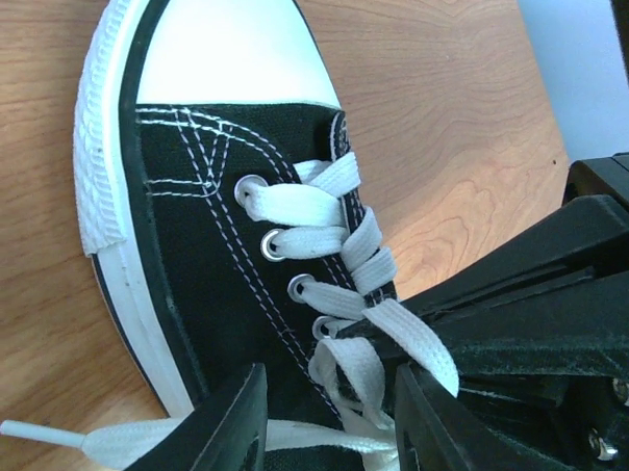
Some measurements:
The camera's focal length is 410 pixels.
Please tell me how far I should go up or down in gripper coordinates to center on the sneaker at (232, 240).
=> 0.025 m up
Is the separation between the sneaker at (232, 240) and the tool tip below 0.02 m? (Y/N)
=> N
